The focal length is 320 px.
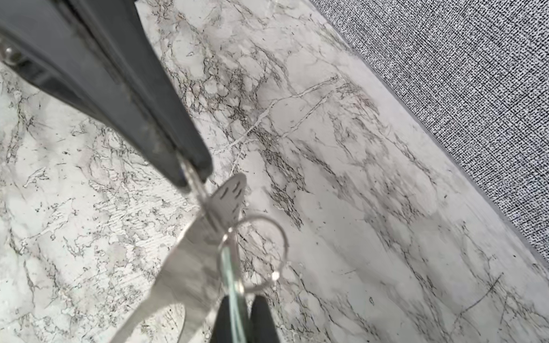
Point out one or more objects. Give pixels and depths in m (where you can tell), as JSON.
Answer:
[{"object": "pale teal-green plastic tag", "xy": [235, 319], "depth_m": 0.086}, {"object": "white-and-grey marble tabletop", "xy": [346, 166], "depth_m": 0.502}, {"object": "flat grey metal keyring plate", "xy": [188, 273]}, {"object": "thin silver wire split ring", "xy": [261, 249]}]

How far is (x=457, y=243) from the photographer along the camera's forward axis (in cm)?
48.8

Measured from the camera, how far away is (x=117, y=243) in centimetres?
35.5

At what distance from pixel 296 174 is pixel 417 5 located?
1.262 feet

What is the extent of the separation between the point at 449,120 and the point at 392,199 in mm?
216

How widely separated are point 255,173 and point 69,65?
0.395 meters

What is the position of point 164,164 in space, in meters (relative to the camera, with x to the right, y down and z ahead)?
(-0.024, -0.002, 0.067)

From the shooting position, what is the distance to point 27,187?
0.353m

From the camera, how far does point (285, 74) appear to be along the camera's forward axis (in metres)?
0.572

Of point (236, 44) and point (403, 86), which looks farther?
point (403, 86)

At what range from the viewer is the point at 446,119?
23.55 inches

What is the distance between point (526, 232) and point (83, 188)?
0.658 meters

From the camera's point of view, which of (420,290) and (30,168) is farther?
(420,290)

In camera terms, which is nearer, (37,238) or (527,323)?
(37,238)

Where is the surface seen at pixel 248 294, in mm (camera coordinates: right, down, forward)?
(-31, 127, 370)

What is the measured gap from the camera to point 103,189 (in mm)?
378

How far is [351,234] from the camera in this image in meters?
0.445

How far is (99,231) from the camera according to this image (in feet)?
1.165
